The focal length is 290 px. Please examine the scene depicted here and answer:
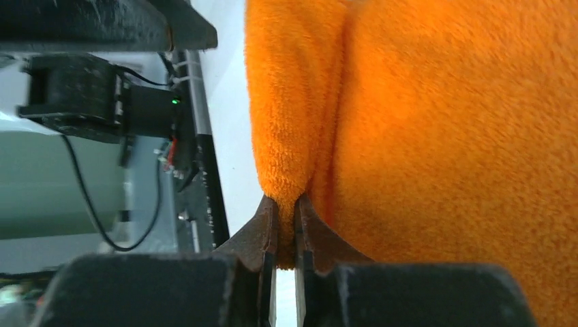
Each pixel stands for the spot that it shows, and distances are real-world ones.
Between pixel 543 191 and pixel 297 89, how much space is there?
98 mm

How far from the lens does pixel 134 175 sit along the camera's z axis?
0.701 metres

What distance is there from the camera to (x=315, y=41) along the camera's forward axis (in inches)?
5.56

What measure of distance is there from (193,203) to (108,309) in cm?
33.6

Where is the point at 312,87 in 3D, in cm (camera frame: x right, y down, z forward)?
(1.0, -3.7, 14.1)

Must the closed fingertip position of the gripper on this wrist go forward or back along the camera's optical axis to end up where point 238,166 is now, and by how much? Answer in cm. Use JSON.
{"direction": "forward", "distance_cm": 11.1}

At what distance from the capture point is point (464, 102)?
10.2cm

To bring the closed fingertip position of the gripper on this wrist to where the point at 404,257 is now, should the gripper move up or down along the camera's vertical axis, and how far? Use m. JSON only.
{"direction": "down", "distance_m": 0.021}

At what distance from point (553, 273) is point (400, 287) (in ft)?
0.268

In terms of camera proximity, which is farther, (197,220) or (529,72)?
(197,220)

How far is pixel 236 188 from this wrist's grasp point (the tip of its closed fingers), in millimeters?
122

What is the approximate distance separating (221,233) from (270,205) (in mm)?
189

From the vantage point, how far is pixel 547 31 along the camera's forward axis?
0.281 ft

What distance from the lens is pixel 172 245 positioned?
408 mm

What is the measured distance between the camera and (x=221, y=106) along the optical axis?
297 millimetres

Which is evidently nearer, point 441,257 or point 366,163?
point 441,257

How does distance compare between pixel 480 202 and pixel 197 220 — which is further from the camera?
pixel 197 220

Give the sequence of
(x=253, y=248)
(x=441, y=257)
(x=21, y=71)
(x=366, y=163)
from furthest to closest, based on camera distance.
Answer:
(x=21, y=71) → (x=366, y=163) → (x=441, y=257) → (x=253, y=248)

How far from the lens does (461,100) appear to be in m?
0.103

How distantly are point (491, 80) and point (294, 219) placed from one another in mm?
81

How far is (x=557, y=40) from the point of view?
8.4 centimetres

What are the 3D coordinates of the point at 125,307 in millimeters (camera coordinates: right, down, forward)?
(-18, 15, 31)

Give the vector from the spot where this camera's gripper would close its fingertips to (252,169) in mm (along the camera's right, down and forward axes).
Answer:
(-30, -12, 88)

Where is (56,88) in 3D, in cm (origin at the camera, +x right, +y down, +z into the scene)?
(-23.7, -7.6, 29.3)

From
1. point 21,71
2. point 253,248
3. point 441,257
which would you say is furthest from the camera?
point 21,71

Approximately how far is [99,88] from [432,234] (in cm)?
34.2

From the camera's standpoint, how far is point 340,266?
0.034 m
